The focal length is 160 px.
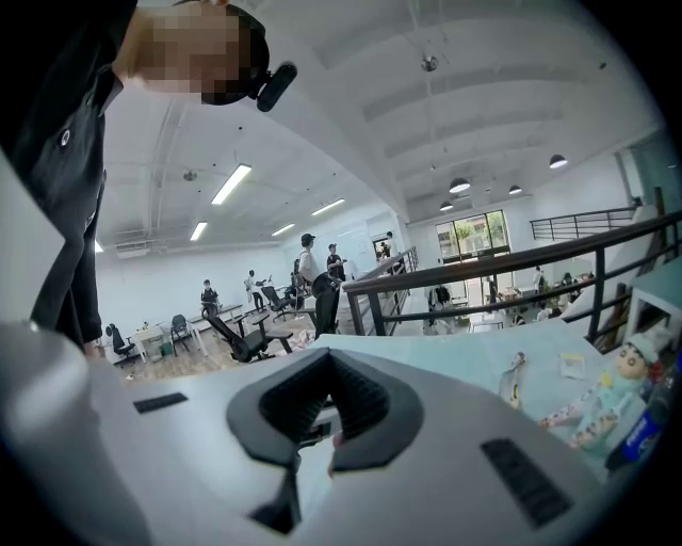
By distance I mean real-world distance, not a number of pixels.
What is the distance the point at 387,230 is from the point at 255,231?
521.4 centimetres

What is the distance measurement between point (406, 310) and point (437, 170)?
4956 millimetres

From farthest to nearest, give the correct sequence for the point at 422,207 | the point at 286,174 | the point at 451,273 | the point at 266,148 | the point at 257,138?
the point at 422,207 → the point at 286,174 → the point at 266,148 → the point at 257,138 → the point at 451,273

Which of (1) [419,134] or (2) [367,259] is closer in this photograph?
(1) [419,134]

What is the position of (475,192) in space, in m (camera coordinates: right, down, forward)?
(5.361, -2.997, 4.513)

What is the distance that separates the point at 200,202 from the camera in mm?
3466

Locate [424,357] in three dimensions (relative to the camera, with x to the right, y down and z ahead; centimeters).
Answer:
(34.4, 32.2, 51.7)

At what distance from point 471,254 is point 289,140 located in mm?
7331

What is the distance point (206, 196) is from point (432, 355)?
5199 millimetres

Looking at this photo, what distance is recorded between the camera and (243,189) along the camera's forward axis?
368.4cm

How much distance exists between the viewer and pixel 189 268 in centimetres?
451.8

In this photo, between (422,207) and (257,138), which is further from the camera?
(422,207)

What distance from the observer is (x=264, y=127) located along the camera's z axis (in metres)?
2.063

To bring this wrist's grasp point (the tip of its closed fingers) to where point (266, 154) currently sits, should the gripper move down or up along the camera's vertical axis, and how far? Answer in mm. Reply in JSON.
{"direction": "up", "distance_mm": 2491}

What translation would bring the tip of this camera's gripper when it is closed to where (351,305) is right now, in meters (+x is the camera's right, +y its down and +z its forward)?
(0.124, 0.163, 0.918)

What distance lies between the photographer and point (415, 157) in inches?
142.72

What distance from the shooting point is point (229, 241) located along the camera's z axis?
5.565 metres

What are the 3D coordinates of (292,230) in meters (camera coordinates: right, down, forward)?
(-1.728, -1.764, 6.648)

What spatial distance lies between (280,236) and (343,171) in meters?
3.832

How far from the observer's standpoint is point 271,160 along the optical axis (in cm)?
299.8

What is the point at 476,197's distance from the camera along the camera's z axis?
454.7 cm

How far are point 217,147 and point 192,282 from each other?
454.6 cm

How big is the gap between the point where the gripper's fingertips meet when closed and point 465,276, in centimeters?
81.7

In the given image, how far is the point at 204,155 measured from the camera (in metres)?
2.080

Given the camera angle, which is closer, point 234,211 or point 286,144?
point 286,144

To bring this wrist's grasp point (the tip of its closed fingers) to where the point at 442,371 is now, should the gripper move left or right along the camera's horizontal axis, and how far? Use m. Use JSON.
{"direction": "right", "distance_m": 0.365}

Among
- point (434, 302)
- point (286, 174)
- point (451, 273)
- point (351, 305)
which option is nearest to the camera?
point (451, 273)
